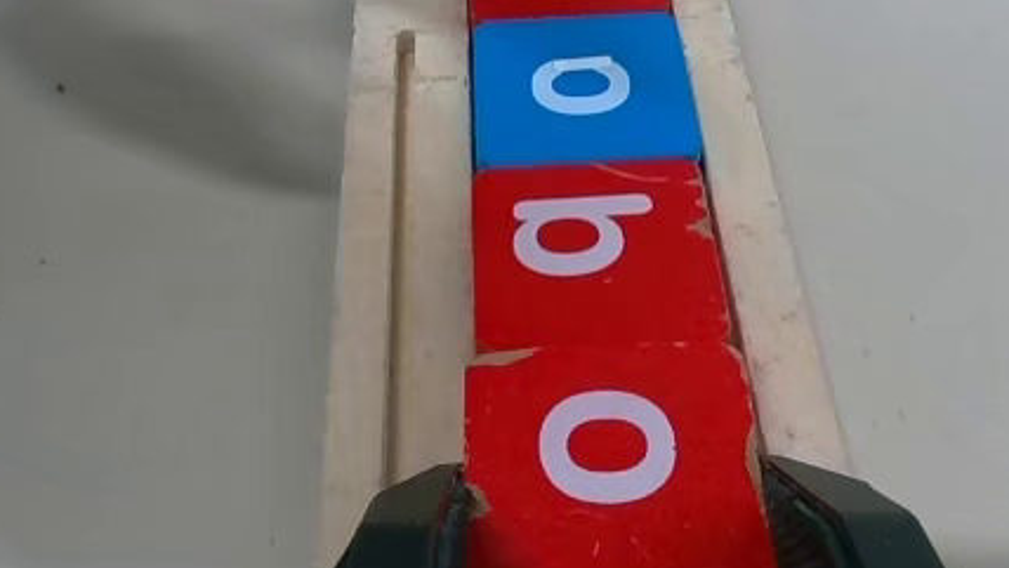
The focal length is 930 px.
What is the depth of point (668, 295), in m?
0.112
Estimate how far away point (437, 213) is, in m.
0.129
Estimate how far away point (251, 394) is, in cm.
11.9
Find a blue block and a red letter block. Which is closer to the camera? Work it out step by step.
Blue block: pixel (566, 90), depth ~ 13.1 cm
Red letter block: pixel (618, 526), depth ~ 8.9 cm
Compare the depths: 8.9 < 13.1
Answer: red letter block
